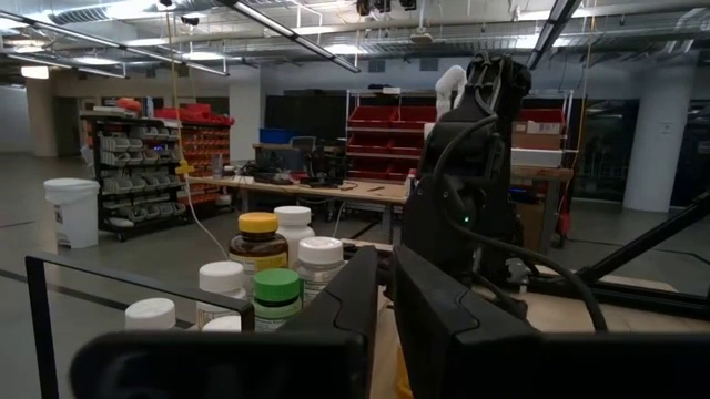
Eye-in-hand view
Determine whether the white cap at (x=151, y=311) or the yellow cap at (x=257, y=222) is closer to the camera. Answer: white cap
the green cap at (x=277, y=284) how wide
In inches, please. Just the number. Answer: 1.7
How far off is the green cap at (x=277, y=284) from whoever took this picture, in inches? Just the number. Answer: 13.4
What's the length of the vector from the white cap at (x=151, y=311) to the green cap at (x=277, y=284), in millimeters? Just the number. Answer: 109
